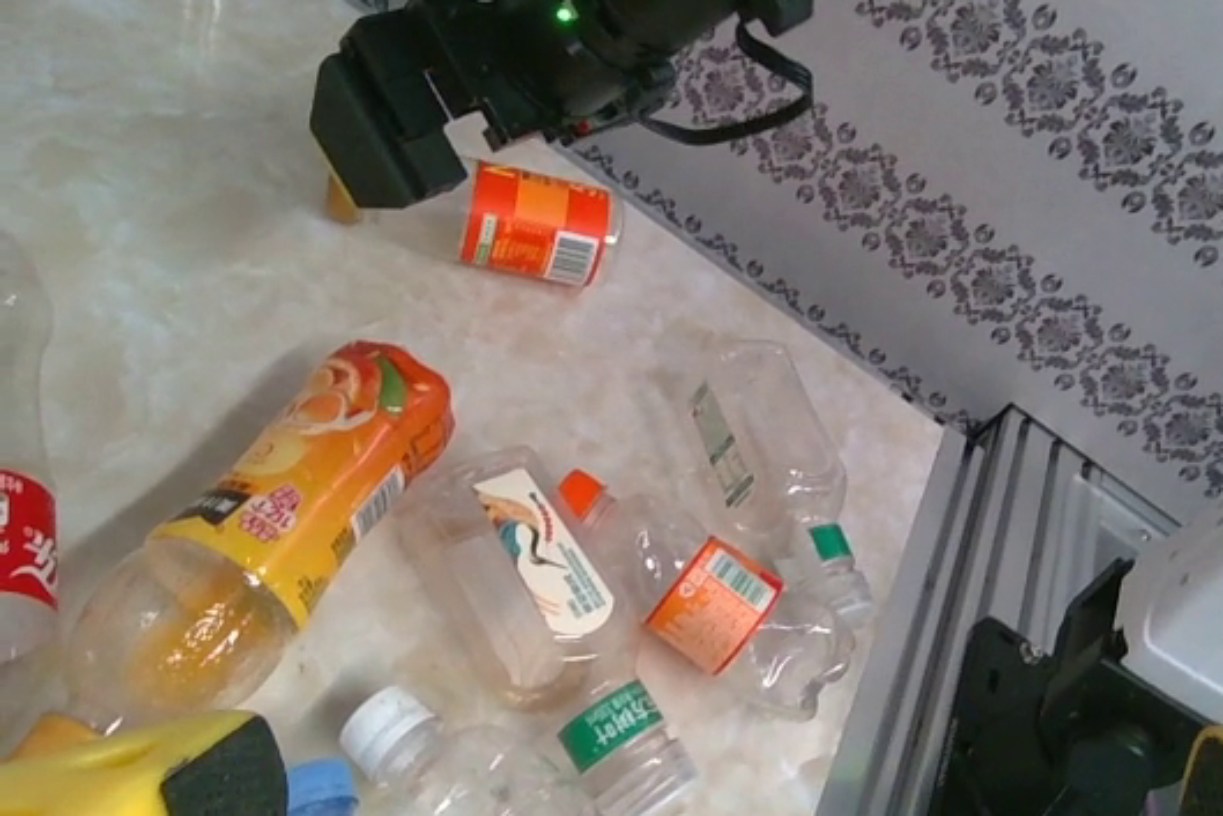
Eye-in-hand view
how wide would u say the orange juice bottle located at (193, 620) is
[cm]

5.4 centimetres.

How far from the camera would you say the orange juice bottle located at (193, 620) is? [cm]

30.4 centimetres.

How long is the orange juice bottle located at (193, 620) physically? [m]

0.178 metres.

